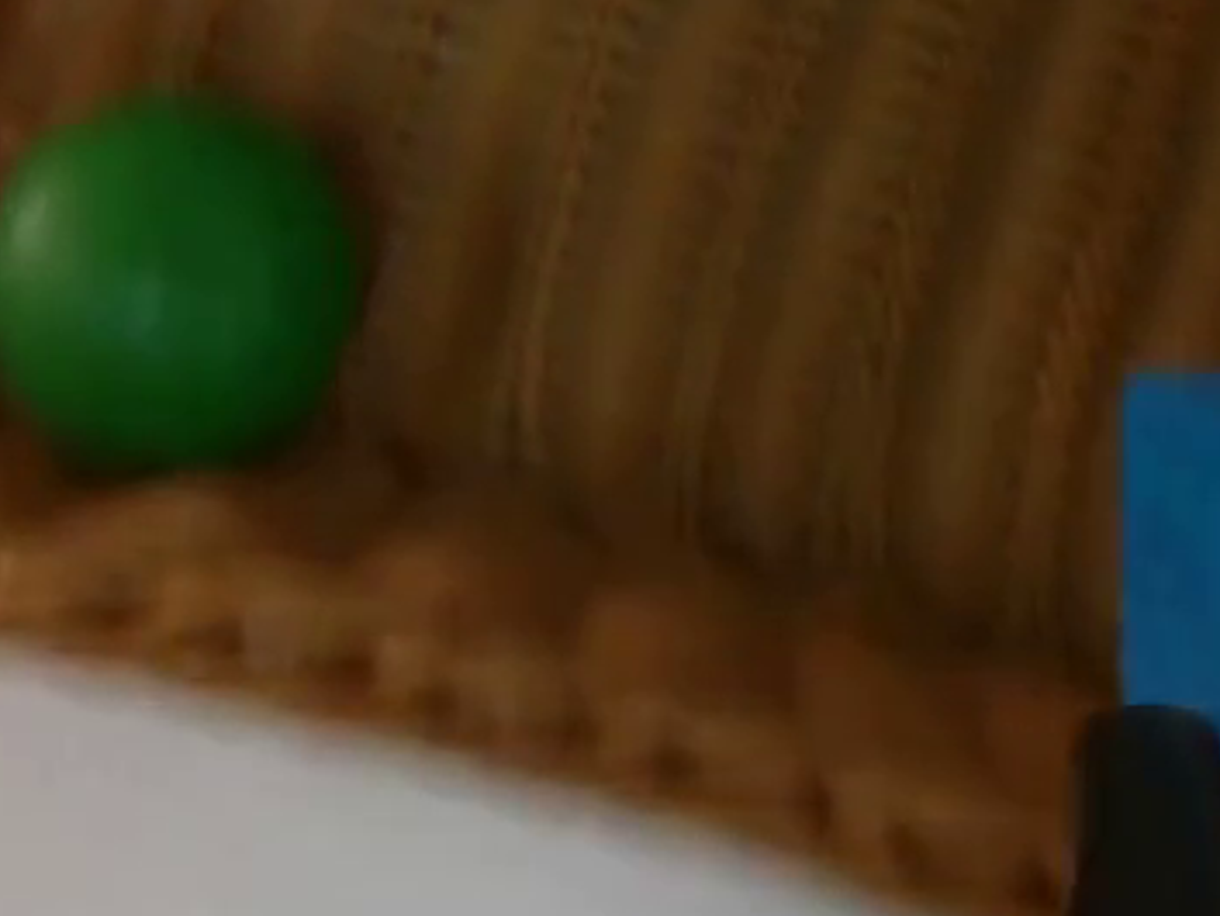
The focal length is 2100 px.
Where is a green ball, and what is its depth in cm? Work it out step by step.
Location: (171, 278)
Endpoints: (172, 95), (172, 471)
Apparent size = 471 - 95 = 376 px
Real size ~ 4.3 cm
Distance = focal length * real size / apparent size = 2100 * 4.3 / 376 = 24.0 cm
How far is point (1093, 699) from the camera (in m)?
0.258
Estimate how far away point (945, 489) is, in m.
0.266
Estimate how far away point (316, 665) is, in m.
0.215
